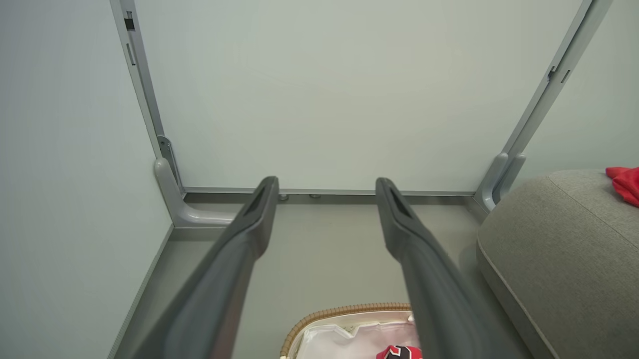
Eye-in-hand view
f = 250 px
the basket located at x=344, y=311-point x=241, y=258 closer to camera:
point x=241, y=258
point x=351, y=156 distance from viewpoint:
689 mm
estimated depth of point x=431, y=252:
71 mm
